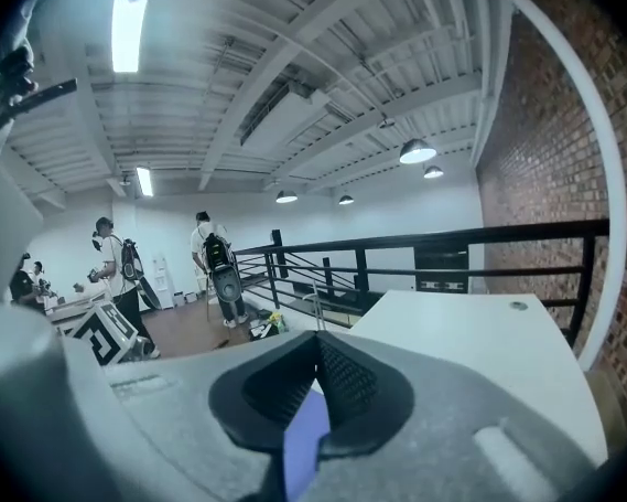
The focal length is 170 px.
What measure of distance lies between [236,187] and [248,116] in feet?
8.45

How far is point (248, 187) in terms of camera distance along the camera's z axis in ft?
14.67

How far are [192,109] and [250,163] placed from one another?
6.967ft

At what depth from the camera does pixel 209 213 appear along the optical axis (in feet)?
12.83

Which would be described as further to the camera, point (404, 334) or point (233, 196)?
point (233, 196)

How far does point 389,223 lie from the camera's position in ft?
18.59

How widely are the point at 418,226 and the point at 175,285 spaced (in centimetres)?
728.4

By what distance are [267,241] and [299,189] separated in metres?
2.21

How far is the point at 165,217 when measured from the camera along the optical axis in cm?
322.0

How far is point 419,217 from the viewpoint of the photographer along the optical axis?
16.332 feet

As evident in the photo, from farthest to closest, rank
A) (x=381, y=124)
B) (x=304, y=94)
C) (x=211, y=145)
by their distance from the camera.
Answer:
(x=211, y=145) > (x=381, y=124) > (x=304, y=94)

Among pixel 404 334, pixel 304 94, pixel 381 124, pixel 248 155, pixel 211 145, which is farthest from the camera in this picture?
pixel 248 155

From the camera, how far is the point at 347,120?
2.49 metres

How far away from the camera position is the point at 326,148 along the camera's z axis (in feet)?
9.68

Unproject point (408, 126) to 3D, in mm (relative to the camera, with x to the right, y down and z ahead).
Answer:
(1952, -2571, 2670)

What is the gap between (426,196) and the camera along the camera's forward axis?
4647 mm

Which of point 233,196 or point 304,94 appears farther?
point 233,196

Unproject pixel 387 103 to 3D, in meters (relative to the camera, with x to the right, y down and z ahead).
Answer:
(1.149, -2.314, 1.956)

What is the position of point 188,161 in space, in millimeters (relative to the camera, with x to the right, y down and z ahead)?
(-2604, -1839, 2764)

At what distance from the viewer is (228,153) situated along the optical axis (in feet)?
9.60

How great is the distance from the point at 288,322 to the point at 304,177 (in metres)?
4.75

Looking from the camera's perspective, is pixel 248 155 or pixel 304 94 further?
pixel 248 155

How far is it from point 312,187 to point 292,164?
2.13 meters
